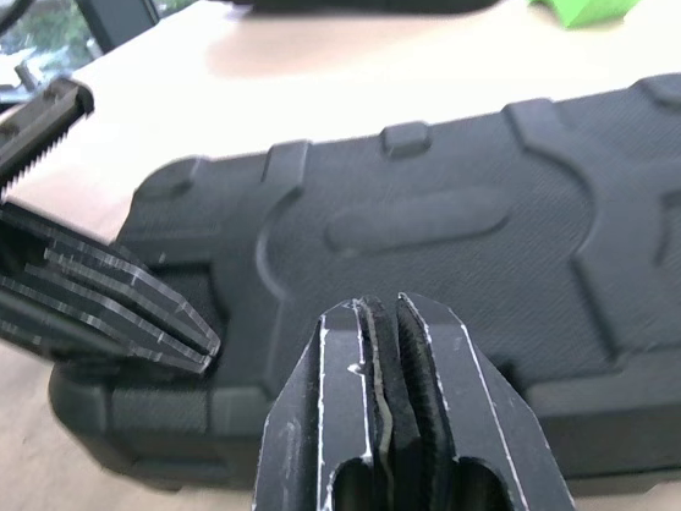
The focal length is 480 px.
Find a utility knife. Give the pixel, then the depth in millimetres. No utility knife in view, so I can't say.
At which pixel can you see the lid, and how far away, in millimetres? (433, 212), 155 millimetres
